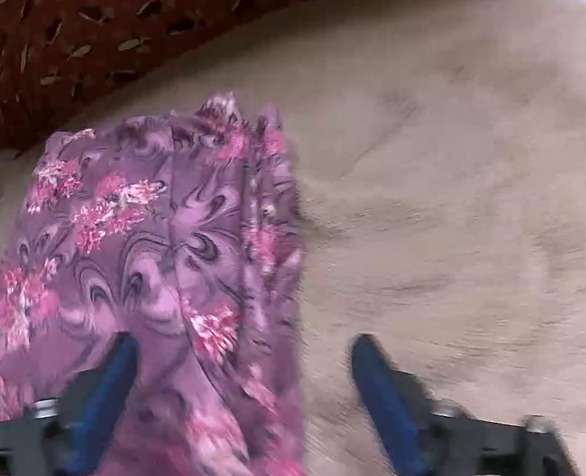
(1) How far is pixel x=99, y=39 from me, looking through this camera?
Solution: 15.3 inches
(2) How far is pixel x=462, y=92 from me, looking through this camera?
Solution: 7.8 inches
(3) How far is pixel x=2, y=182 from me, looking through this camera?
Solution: 16.5 inches
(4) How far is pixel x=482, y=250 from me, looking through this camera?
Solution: 5.9 inches
